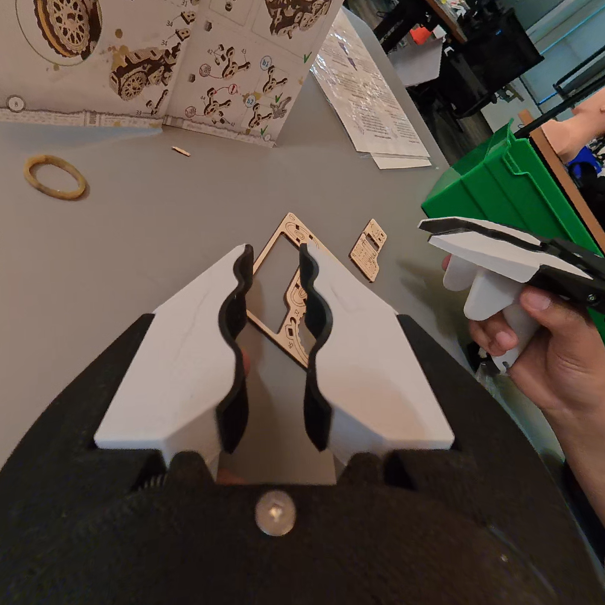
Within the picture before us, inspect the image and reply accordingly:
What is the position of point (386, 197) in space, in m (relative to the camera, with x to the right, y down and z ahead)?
(0.083, -0.109, 0.348)

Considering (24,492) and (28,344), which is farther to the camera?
(28,344)

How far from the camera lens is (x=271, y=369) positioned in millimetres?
174

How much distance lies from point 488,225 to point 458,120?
209.89 inches

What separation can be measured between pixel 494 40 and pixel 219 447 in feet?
11.229

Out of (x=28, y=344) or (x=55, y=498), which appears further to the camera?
(x=28, y=344)

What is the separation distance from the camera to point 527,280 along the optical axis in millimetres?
227

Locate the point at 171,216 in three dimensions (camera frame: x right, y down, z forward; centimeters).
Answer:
(-6.6, -4.4, 16.4)

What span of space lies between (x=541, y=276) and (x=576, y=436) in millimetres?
167

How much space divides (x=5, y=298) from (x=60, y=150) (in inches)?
2.76

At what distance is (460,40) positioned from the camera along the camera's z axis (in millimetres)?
2472

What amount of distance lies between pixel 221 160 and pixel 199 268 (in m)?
0.080

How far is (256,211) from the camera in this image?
0.208 m

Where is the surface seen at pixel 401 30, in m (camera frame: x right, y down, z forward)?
(0.757, -2.141, 2.588)

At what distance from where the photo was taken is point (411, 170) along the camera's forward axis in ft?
1.410

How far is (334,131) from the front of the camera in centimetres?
32.6

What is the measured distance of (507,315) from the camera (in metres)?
0.283

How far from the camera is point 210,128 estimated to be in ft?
0.659

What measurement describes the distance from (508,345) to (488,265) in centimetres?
8.4

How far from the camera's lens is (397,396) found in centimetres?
7.5
